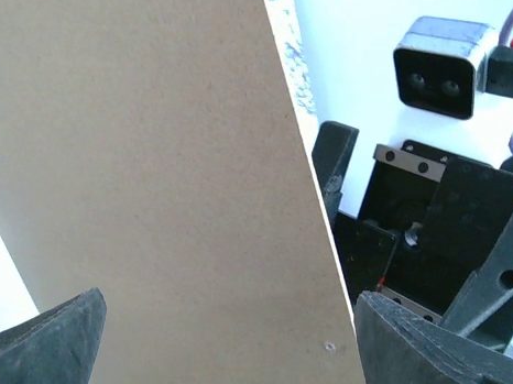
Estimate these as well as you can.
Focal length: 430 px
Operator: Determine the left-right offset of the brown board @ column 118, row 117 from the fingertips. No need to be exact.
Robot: 5 cm to the left
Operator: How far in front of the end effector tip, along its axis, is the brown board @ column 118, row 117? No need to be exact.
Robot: 8 cm
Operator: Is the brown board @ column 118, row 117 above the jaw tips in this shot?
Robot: yes
